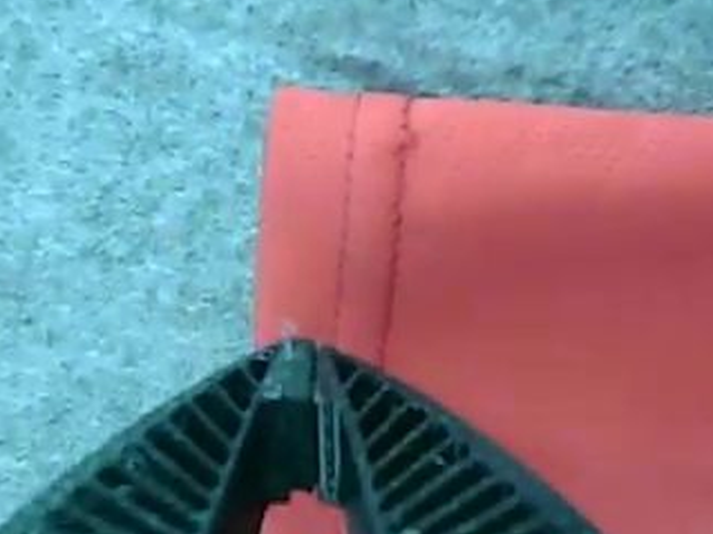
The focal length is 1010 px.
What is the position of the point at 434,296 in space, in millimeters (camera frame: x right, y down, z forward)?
(10, 4, 135)

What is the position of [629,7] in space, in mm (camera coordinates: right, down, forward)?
(36, -34, 132)

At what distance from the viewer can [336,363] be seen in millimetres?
122

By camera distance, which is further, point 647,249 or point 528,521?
point 647,249

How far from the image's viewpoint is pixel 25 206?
14.8cm

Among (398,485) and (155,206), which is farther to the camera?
(155,206)

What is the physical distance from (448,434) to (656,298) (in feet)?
0.130

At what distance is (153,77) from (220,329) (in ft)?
0.123

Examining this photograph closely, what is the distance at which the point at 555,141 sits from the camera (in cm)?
12.8

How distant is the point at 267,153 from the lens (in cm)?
14.0

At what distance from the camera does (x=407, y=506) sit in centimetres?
9.7

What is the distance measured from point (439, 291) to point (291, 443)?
1.19 inches

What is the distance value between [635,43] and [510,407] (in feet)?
0.168

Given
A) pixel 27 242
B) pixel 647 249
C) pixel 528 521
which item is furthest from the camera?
pixel 27 242

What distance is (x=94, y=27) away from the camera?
5.54 inches

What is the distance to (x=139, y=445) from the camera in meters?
0.105

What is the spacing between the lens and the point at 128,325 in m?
0.150

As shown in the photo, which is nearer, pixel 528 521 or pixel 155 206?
pixel 528 521

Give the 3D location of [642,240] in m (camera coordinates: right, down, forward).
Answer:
(0.036, -0.003, 0.129)

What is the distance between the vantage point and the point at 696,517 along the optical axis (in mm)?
138

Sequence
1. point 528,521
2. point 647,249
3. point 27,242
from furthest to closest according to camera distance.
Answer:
point 27,242 > point 647,249 > point 528,521

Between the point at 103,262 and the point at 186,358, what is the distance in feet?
0.061

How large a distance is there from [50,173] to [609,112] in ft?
0.259
